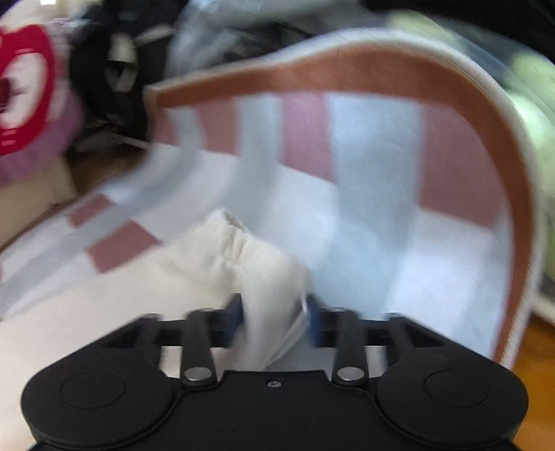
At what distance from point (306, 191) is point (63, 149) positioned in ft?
1.111

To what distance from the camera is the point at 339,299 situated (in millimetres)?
171

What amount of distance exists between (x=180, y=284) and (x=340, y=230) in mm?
123

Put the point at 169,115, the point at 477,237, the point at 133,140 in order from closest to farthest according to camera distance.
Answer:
the point at 477,237
the point at 169,115
the point at 133,140

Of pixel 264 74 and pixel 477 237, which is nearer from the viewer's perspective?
pixel 477 237

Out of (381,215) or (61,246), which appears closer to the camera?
(381,215)

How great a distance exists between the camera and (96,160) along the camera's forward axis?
357 millimetres

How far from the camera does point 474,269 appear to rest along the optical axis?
11.9 cm

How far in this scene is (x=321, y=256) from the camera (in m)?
0.194

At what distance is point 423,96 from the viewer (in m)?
0.100

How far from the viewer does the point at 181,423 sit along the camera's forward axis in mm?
40

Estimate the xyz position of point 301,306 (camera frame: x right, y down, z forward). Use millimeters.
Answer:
(14, 35, 139)

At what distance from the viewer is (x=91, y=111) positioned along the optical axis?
288mm

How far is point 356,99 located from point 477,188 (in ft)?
0.289

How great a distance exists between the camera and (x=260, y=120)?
0.741 feet

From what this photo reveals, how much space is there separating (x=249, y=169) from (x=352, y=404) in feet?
0.799

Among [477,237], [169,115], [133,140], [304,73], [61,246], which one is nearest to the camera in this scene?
[477,237]

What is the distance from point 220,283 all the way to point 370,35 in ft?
0.565

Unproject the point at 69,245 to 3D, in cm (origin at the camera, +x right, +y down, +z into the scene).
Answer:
(-23.3, 0.3, 22.3)

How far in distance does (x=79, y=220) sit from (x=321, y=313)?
31.9cm

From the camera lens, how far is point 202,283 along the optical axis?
6.30 inches

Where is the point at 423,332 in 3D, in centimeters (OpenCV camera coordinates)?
(5.0, 3.1, 7.4)
